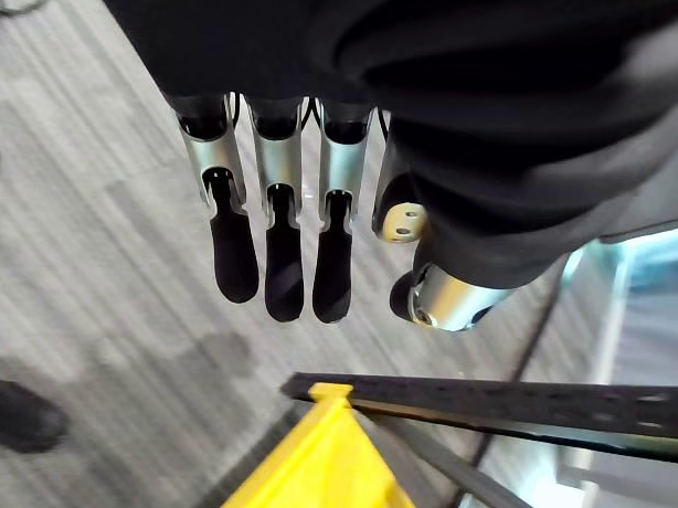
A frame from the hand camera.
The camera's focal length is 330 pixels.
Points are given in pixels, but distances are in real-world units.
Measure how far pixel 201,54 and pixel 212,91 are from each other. around 0.012 m
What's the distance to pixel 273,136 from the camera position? around 0.119 m
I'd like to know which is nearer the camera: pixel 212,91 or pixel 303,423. pixel 212,91
